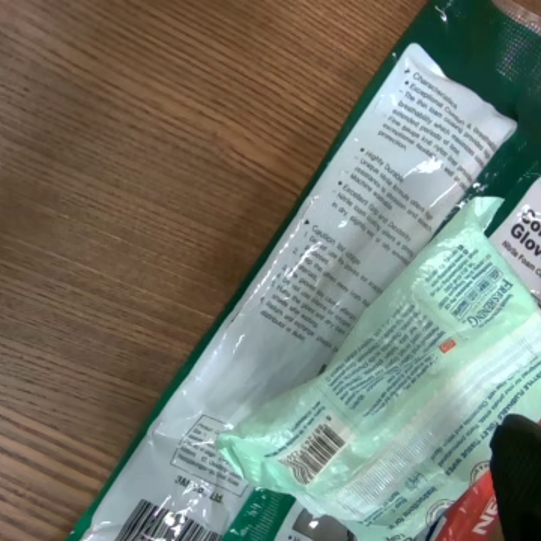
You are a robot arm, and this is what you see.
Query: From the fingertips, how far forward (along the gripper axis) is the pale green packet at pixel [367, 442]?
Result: Roughly 2.0in.
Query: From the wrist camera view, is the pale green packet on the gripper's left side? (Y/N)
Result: N.
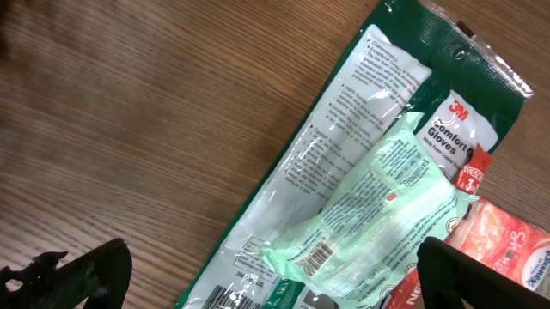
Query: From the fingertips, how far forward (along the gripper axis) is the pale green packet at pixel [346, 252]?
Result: Roughly 2.0in.
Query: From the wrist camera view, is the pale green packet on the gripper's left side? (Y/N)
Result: N.
